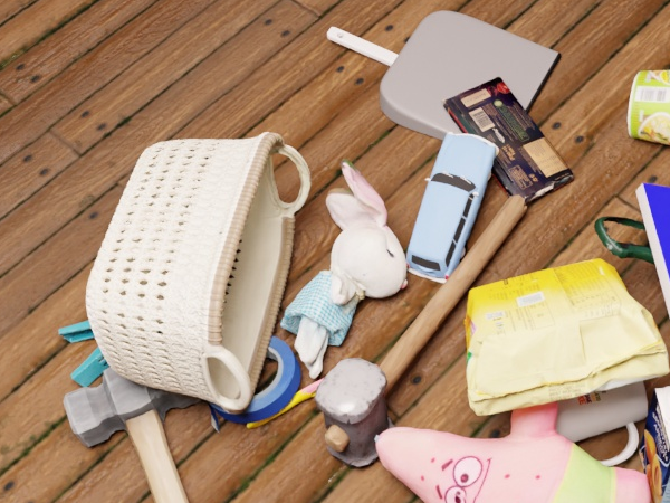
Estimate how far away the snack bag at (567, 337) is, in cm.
88.5
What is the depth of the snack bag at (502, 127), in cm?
109.4
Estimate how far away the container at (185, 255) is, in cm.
91.9
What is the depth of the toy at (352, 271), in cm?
99.2
